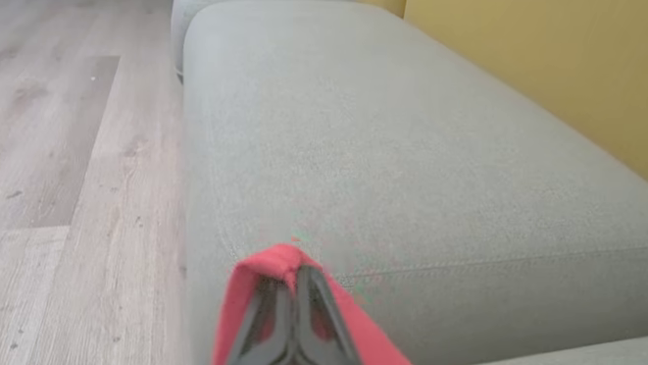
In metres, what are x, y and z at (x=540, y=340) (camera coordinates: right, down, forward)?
(0.219, 0.161, 0.483)

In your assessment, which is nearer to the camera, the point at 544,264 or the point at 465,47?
the point at 544,264

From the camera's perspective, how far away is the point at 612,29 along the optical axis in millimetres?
737

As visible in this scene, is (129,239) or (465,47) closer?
(129,239)

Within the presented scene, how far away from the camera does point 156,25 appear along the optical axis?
2504 mm

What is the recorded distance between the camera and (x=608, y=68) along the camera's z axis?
74.0 centimetres

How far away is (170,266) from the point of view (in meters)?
0.91

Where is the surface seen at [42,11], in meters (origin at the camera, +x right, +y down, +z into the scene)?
(-1.559, -0.952, 2.645)

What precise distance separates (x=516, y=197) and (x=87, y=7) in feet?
9.51

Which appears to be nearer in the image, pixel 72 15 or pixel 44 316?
pixel 44 316

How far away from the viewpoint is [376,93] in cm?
73.2

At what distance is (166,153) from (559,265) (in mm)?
1074

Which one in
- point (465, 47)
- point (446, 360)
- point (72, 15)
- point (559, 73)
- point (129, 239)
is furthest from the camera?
point (72, 15)

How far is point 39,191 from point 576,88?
1.13m

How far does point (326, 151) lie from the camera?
570 millimetres

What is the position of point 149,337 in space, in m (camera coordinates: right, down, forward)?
(-0.289, 0.255, 0.753)

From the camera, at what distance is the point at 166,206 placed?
108.6 centimetres

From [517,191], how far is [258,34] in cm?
64.7

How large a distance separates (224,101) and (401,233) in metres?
0.38

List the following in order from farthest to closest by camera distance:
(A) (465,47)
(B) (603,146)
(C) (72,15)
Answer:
(C) (72,15)
(A) (465,47)
(B) (603,146)

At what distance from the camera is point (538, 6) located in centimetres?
89.1

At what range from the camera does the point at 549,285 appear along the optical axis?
47.7 cm

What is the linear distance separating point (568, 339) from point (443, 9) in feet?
3.01
